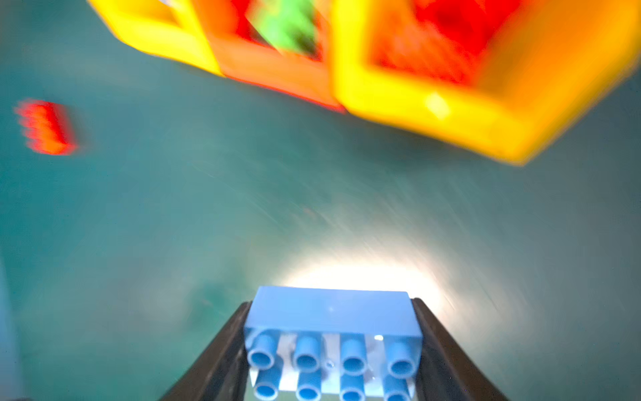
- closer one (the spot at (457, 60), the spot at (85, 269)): The spot at (457, 60)
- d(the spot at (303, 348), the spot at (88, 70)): 43.9 cm
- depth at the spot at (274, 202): 23.3 cm
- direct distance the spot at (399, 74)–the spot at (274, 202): 15.5 cm
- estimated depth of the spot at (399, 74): 14.7 cm
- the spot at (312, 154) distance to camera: 21.6 cm
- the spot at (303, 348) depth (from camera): 7.2 cm
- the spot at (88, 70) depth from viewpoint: 30.7 cm
